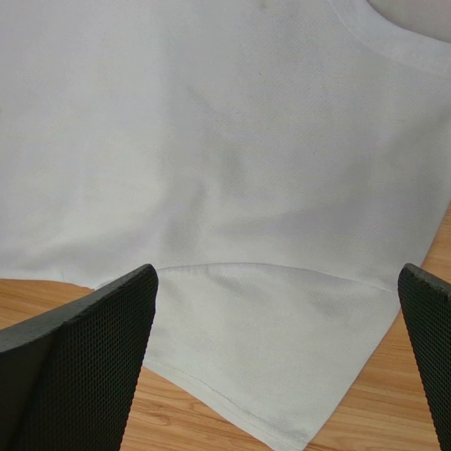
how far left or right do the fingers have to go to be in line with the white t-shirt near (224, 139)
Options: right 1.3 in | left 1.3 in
left 1.3 in
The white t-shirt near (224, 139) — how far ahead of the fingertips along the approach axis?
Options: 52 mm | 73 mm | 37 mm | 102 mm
102 mm
